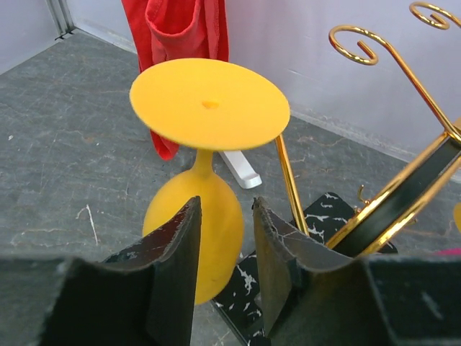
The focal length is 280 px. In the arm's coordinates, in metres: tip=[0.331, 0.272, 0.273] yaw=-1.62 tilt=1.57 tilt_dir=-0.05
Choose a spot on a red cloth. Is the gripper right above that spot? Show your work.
Red cloth: pixel (170, 29)
Where the gripper would land: (226, 205)
Error right in the picture ≈ -0.049 m
Error up in the picture ≈ 0.154 m
Picture right, in the arm's axes = (cos(yaw), sin(yaw)) = (cos(-1.62), sin(-1.62)) = (-0.049, -0.999)
Picture up, in the arm's axes = (-sin(yaw), cos(yaw)) = (0.999, -0.049)
Move = error right * picture right + error up * picture up = -0.049 * (-0.049, -0.999) + 0.154 * (0.999, -0.049) = (0.156, 0.041) m
Goal = tip + move = (0.331, 0.272) + (0.156, 0.041) = (0.487, 0.313) m
Distance to move = sqrt(0.156^2 + 0.041^2) = 0.161 m
Lined up (within 0.02 m)? 0.161 >= 0.02, so no
